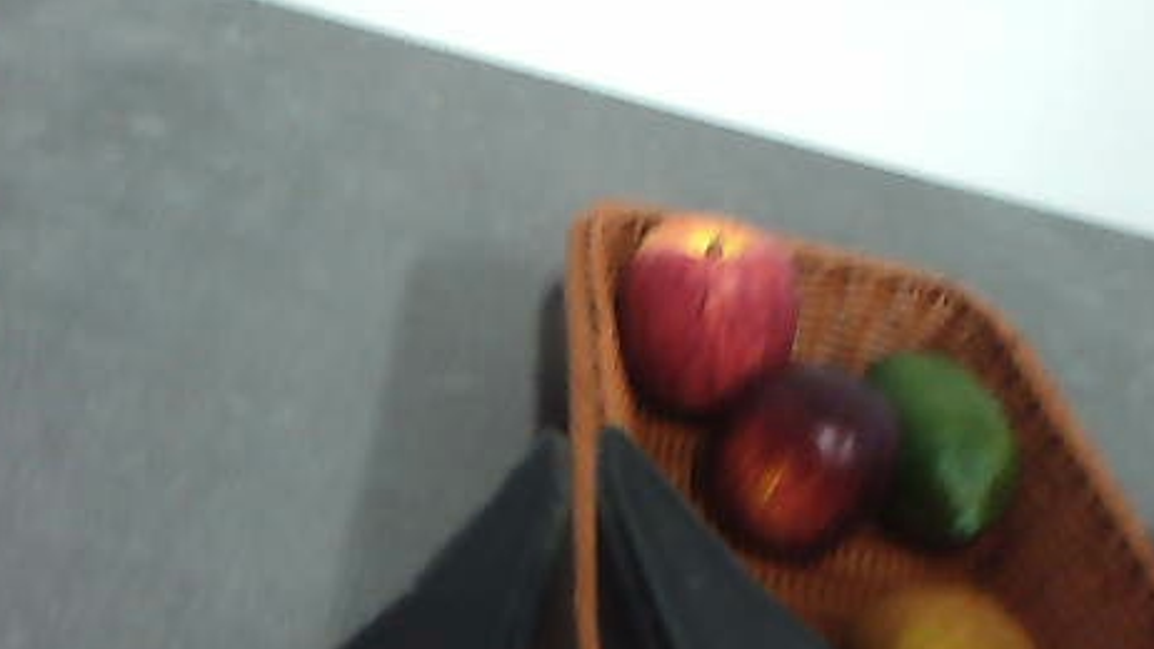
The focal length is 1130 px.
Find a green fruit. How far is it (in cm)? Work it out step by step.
Position in the image: (945, 448)
Opposite edges: (935, 353), (960, 546)
Apparent size = √((960 − 935)² + (546 − 353)²) = 195 px
Physical size ≈ 7.4 cm
Depth = focal length × physical size / apparent size = 1130 × 7.4 / 195 = 42.9 cm
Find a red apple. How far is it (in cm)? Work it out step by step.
Position in the image: (713, 310)
Opposite edges: (708, 220), (708, 413)
Apparent size = 413 − 220 = 193 px
Physical size ≈ 7.5 cm
Depth = focal length × physical size / apparent size = 1130 × 7.5 / 193 = 43.9 cm
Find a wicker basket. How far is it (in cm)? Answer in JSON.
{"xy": [1065, 517], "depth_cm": 39.3}
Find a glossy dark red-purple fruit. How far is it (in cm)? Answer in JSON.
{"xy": [795, 455], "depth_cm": 36.9}
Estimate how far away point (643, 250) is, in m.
0.44
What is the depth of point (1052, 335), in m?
0.64
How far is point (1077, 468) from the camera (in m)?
0.40
